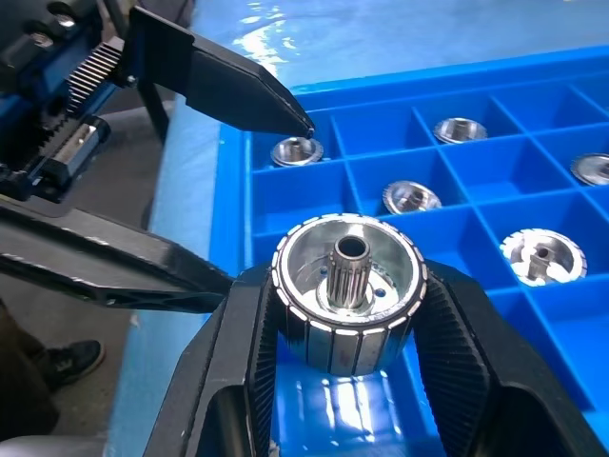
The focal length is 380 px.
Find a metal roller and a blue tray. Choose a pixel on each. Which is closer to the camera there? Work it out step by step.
Metal roller: pixel (349, 276), depth ≈ 8.0 cm
Blue tray: pixel (390, 133), depth ≈ 26.4 cm
Compare the depths: 8.0 < 26.4
Closer: metal roller
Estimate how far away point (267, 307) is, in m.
0.076
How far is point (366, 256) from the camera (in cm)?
7.8
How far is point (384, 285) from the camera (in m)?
0.089
